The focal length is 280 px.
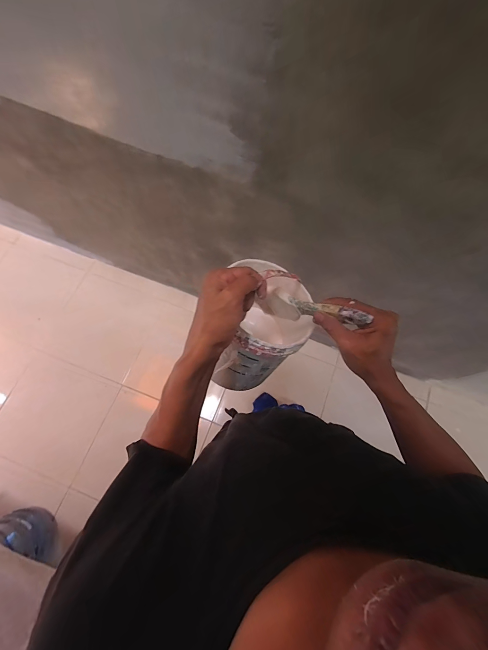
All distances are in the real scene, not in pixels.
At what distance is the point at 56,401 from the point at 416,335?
5.765 ft

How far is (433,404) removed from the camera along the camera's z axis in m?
1.547

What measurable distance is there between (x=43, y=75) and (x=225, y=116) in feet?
1.410

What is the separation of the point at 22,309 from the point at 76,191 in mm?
786

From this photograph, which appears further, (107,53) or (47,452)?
(47,452)

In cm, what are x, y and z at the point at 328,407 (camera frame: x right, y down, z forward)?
(39.3, 38.7, 131.0)

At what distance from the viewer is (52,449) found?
1.317 metres

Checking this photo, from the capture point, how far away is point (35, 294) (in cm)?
147.1

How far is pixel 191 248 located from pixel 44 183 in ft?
2.054

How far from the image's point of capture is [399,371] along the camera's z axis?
5.109ft

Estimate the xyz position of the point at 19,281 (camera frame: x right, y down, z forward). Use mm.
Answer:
(-1206, -233, 1511)

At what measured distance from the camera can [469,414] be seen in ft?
5.055

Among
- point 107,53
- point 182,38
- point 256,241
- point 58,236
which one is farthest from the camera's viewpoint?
point 58,236

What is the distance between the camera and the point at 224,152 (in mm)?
633

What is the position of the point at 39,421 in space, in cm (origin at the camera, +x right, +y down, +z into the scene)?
(-97.4, 46.2, 134.2)

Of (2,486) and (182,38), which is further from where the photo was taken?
(2,486)

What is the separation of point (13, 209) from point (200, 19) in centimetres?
143.2

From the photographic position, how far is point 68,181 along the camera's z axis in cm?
101.4

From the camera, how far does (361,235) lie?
781 millimetres

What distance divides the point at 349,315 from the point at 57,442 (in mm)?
1517

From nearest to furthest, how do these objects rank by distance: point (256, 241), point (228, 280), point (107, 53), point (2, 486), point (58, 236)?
point (228, 280) < point (107, 53) < point (256, 241) < point (2, 486) < point (58, 236)

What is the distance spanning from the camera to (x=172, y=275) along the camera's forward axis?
4.556 ft

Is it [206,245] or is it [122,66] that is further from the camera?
[206,245]
